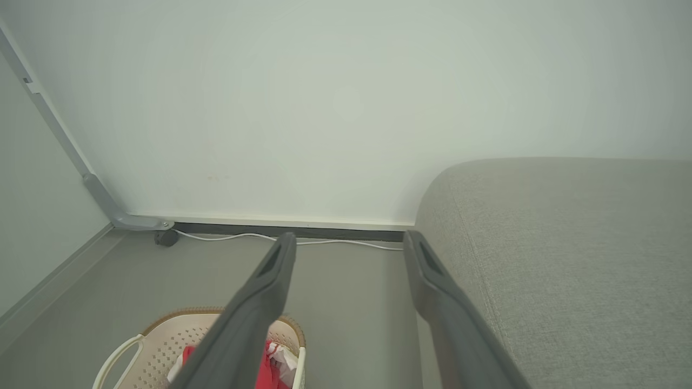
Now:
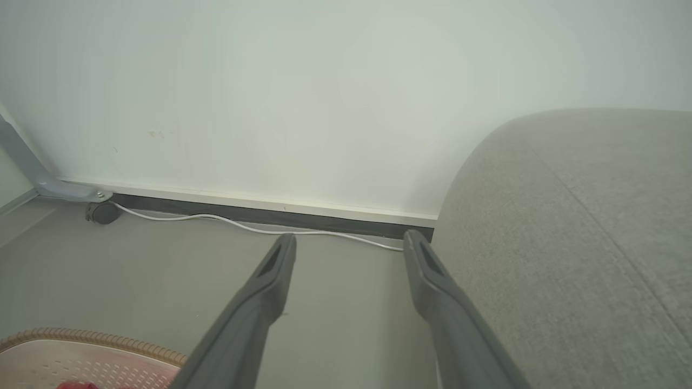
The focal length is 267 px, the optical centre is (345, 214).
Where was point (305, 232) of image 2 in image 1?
[323, 241]
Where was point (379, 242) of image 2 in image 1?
[378, 245]
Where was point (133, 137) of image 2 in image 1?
[194, 181]
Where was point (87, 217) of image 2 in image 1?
[157, 242]
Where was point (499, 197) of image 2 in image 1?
[435, 215]
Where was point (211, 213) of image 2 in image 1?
[252, 232]
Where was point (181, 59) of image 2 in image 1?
[236, 130]
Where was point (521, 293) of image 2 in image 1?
[439, 258]
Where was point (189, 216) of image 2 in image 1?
[233, 235]
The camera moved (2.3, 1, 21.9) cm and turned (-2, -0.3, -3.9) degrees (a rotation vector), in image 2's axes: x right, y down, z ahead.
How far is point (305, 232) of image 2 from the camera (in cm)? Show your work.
Match in image 1: (323, 241)
Lens distortion: small
Corrected for the turn = (323, 241) rotated by (2, 0.3, 3.9) degrees = (323, 230)
Shift in x = 323 - 305 = 18 px
Pixels from centre = 323 - 345 = -22 px
Depth = (focal length * move right - pixels from centre * move ahead) / shift = (267 * 2.3 - (-22) * 21.9) / 18 = (614.1 - (-481.8)) / 18 = 1095.9 / 18 = 60.9 cm
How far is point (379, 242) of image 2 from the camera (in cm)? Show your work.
Match in image 1: (378, 245)
Lens distortion: small
Corrected for the turn = (378, 245) rotated by (2, 0.3, 3.9) degrees = (377, 238)
Shift in y = 238 - 242 = -4 px, too small to triangulate
Estimated depth: about 60.5 cm
